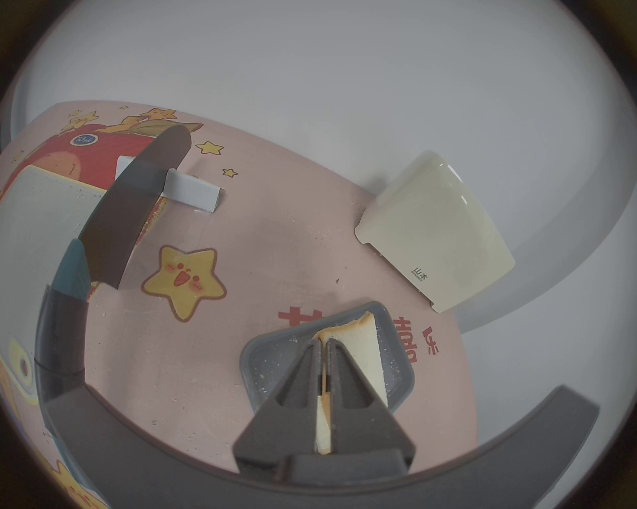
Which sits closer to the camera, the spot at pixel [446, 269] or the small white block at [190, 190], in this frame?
the small white block at [190, 190]
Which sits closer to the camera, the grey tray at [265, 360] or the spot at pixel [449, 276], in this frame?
the grey tray at [265, 360]
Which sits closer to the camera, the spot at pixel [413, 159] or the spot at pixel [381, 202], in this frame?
the spot at pixel [381, 202]
